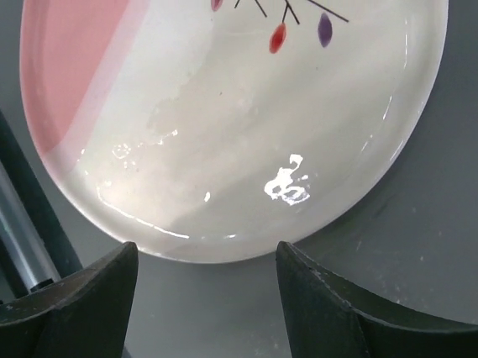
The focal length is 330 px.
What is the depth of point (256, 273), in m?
0.172
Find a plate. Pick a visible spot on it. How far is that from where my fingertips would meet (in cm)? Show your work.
Where the fingertips would meet: pixel (206, 249), depth ≈ 14.9 cm
Plate: pixel (212, 129), depth ≈ 16.4 cm
Ahead = object depth - fingertip depth = 16.4 - 14.9 = 1.5 cm
Right of the fingertips ≈ 0.2 cm
Down from the fingertips ≈ -5.7 cm
Total distance = √(ahead² + right² + down²) = √(1.5² + 0.2² + (-5.7)²) = 5.9 cm
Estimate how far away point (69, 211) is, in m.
0.206
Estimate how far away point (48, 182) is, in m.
0.209
